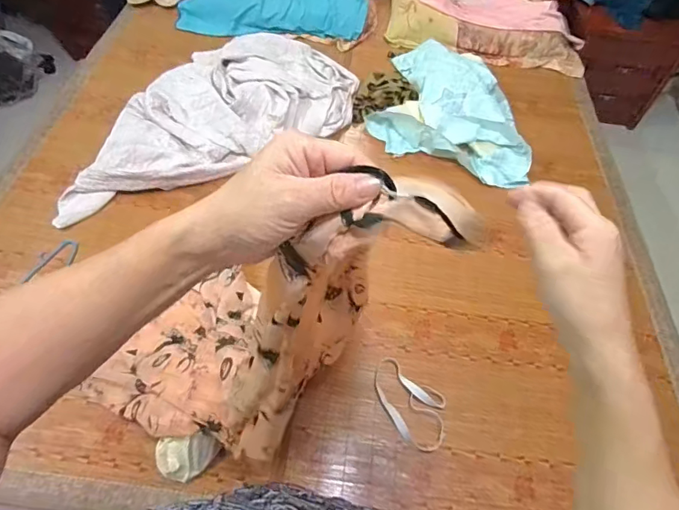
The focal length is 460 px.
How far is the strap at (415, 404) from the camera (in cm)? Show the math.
Opposite edges: (373, 380), (445, 435)
Actual size ≈ 19.2 cm
Size in pixels = √((445 − 373)² + (435 − 380)²) = 91 px
Depth = focal length × actual size / size in pixels = 460 × 19.2 / 91 = 97.1 cm
